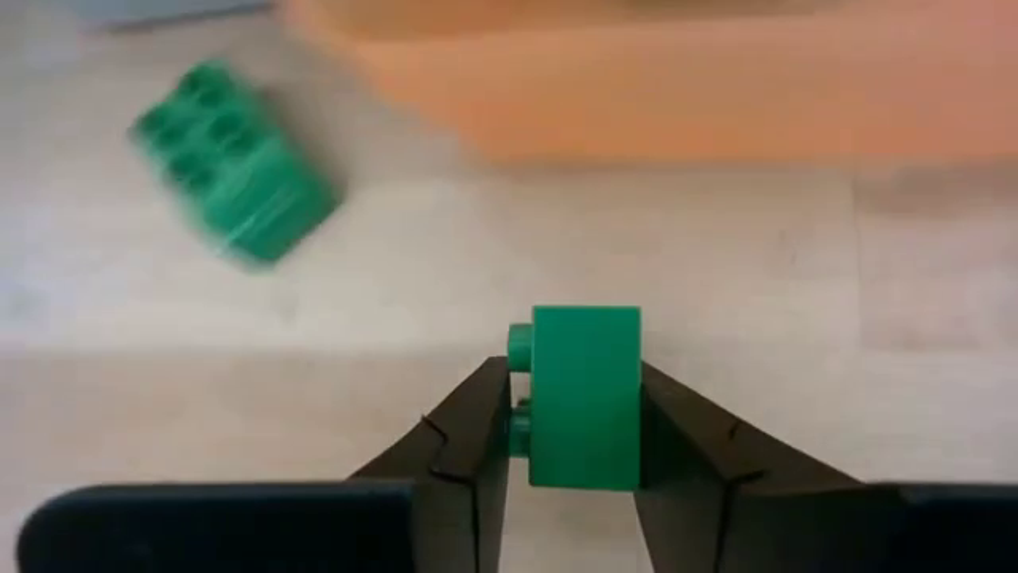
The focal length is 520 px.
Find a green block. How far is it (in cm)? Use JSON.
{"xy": [256, 198], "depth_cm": 13.8}
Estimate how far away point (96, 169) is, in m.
0.167
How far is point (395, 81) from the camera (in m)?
0.154
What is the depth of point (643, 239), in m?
0.139
